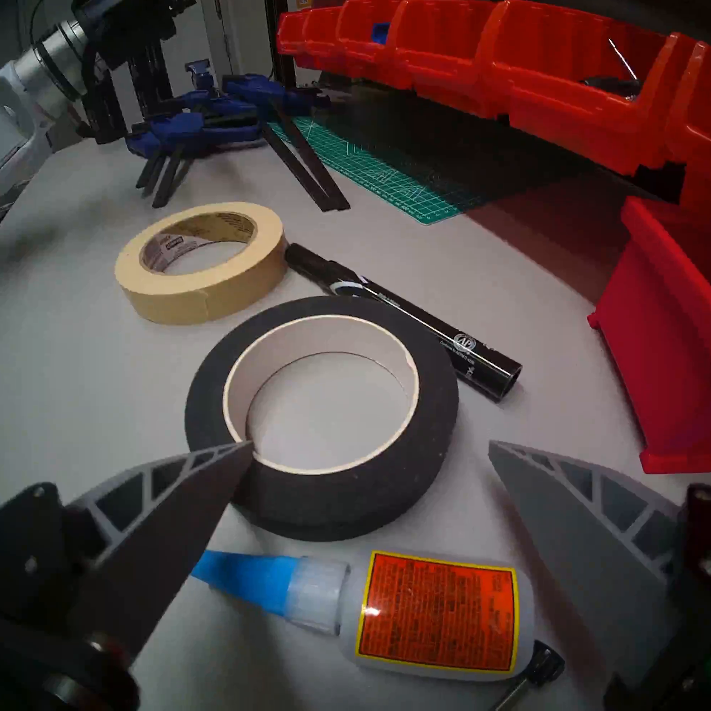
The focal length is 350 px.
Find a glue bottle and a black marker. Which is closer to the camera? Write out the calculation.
Glue bottle: at (410, 613), depth: about 9.0 cm
Black marker: at (486, 368), depth: about 15.8 cm
Depths: 9.0 < 15.8
Answer: glue bottle
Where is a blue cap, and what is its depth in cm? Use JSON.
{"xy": [257, 578], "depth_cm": 10.2}
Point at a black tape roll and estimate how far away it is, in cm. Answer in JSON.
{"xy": [349, 502], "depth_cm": 11.0}
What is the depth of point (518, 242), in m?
0.26
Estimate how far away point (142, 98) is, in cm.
51.5
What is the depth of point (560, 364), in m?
0.18
